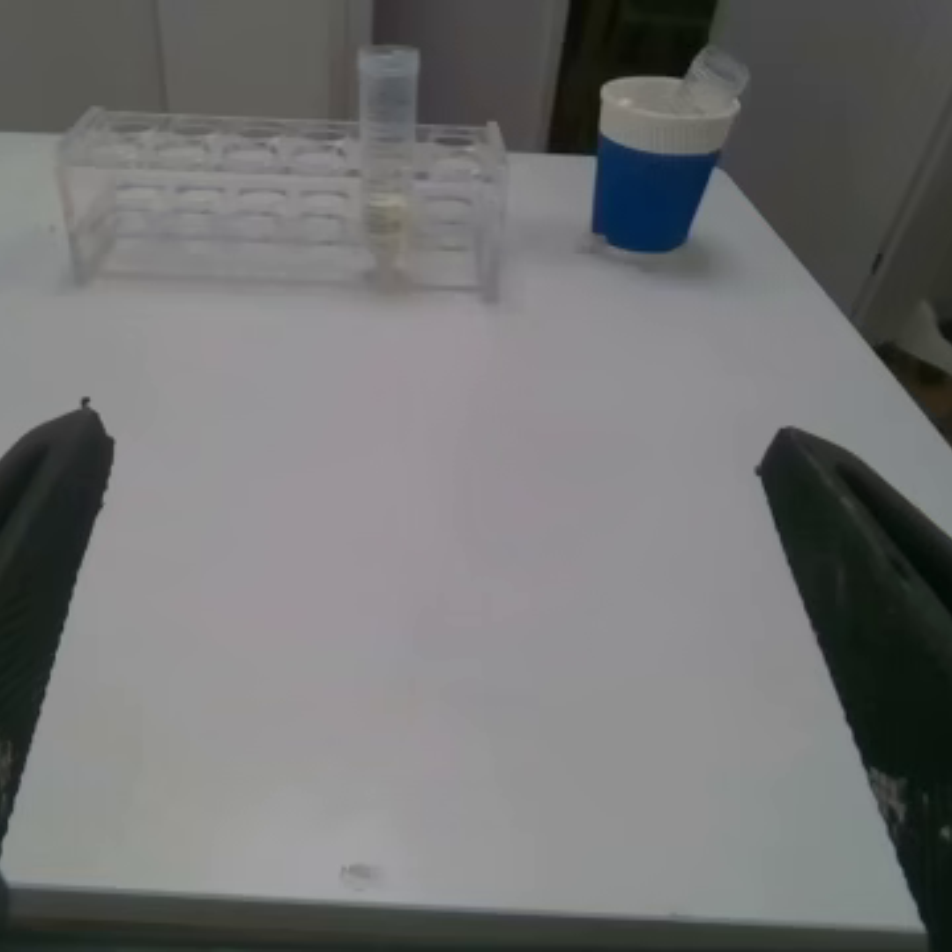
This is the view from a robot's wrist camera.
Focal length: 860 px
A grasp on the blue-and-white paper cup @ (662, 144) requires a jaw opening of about 6.5 cm.
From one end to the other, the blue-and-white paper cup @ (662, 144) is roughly 9.8 cm.
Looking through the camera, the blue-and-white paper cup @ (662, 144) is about 47.2 cm away.
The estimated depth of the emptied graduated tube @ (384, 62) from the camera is 42.4 cm.
